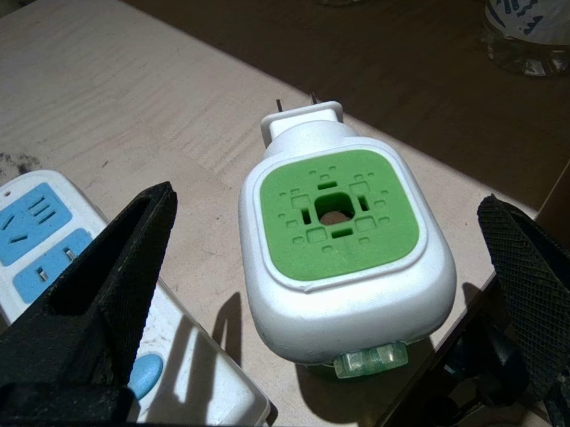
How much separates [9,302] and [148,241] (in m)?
0.110

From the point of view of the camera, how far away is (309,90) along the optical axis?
0.263 metres

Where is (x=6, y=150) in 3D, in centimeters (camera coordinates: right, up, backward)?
(-19.0, 4.3, -27.5)

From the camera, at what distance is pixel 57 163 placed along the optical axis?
0.850ft

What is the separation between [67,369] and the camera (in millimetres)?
64

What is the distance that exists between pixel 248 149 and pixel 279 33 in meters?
0.126

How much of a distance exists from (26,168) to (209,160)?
12.5 centimetres

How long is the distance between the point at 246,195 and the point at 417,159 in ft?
0.446

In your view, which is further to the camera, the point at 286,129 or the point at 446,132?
the point at 446,132

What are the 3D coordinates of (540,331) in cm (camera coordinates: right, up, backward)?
(5.7, -2.6, -8.6)

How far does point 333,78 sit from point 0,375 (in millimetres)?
247

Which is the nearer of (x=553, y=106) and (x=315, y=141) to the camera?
(x=315, y=141)

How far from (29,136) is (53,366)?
270 mm

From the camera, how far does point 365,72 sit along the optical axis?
0.868ft

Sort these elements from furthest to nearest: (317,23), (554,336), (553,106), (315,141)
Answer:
(317,23) > (553,106) > (315,141) > (554,336)

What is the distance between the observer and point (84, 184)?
244 mm

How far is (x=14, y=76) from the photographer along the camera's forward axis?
0.328m

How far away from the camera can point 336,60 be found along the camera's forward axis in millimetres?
278

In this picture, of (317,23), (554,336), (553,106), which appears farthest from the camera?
(317,23)

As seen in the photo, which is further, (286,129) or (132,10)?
(132,10)

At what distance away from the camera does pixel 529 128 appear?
0.701 ft

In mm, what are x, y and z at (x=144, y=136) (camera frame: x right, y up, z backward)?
(-91, 50, -261)

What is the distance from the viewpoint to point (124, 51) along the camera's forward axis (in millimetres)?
329
